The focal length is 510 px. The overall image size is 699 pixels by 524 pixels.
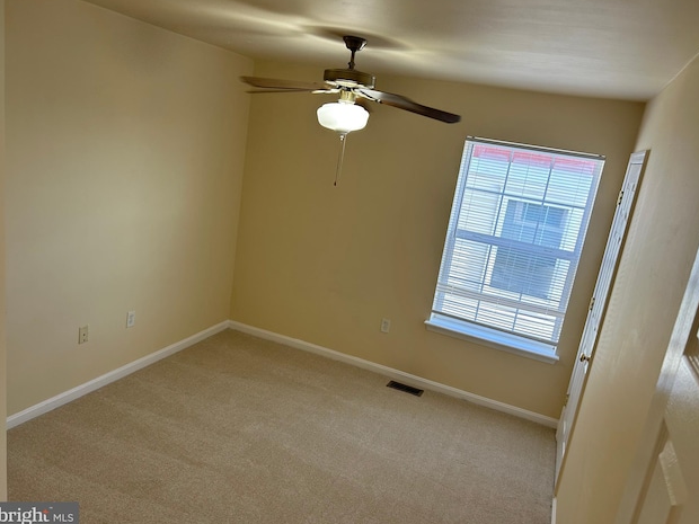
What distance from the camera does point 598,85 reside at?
2.89 meters

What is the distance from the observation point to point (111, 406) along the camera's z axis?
3.35 meters

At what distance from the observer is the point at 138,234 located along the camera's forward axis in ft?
11.8

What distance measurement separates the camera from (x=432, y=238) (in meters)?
4.04

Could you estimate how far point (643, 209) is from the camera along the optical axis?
93.1 inches

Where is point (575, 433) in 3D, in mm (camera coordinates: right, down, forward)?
(1200, 910, 2691)

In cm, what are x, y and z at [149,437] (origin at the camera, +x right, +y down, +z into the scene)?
(-121, 106, 307)

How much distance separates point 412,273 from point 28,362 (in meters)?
2.72

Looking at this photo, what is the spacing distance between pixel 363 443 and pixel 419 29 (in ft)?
8.21

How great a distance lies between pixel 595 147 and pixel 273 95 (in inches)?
101

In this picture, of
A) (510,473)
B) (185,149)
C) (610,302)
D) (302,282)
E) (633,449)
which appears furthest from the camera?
(302,282)

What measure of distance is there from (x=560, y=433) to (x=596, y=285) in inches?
43.0

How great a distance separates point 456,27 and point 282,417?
8.73ft

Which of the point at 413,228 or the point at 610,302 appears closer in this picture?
the point at 610,302

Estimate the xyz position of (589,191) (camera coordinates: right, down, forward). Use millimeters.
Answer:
(1696, -503, 3581)

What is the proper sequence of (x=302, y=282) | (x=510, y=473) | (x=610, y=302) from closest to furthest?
1. (x=610, y=302)
2. (x=510, y=473)
3. (x=302, y=282)

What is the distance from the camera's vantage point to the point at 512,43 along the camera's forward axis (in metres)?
2.17

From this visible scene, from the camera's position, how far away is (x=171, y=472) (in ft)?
9.18

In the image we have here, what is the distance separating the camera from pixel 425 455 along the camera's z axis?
3.31m

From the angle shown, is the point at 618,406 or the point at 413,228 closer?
the point at 618,406

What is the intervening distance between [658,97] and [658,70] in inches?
23.3

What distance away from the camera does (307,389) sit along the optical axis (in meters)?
3.97

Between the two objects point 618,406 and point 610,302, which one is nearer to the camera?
point 618,406
